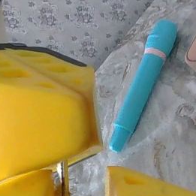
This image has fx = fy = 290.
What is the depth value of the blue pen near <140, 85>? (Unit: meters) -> about 0.471 m
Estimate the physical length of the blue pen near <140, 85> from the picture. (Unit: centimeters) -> about 23.7 cm
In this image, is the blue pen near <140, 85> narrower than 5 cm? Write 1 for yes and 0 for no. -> 1
